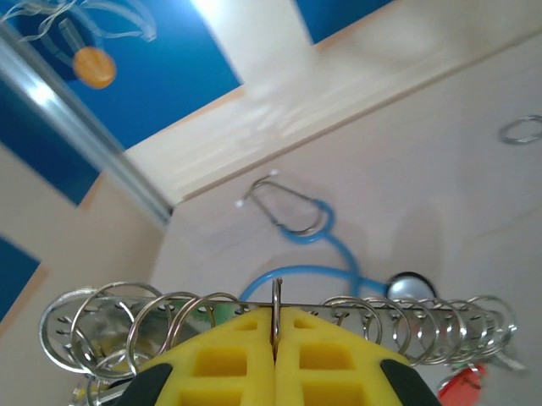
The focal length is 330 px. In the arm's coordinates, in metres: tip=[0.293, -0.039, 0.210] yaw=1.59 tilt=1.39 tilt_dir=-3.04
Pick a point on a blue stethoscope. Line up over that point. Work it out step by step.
Blue stethoscope: pixel (343, 250)
Spot straight below the gripper: below the picture
Gap right in the picture ≈ -0.011 m
Gap up in the picture ≈ 0.199 m
Picture right, in the arm's axes = (cos(yaw), sin(yaw)) = (cos(1.59), sin(1.59)) = (-0.019, 1.000)
Picture up, in the arm's axes = (-sin(yaw), cos(yaw)) = (-1.000, -0.019)
Move = gap right · picture right + gap up · picture up = -0.011 · (-0.019, 1.000) + 0.199 · (-1.000, -0.019) = (-0.199, -0.015) m
Target = tip + move = (0.293, -0.039) + (-0.199, -0.015) = (0.094, -0.054) m
Length of the move = √((-0.199)² + (-0.015)²) = 0.200 m
Already lined up (within 0.02 m)? 0.200 ≥ 0.02, so no
